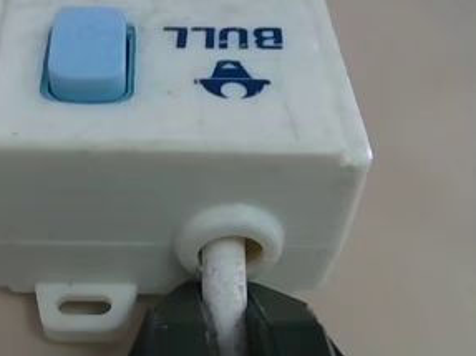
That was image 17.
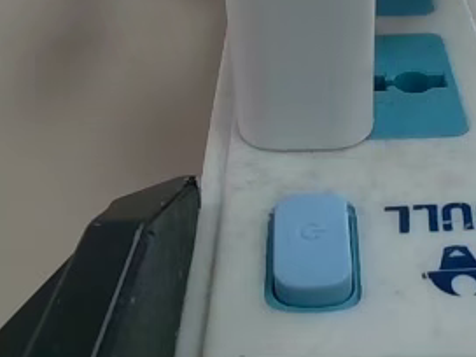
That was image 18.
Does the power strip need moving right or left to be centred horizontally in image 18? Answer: left
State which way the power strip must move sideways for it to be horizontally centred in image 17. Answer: right
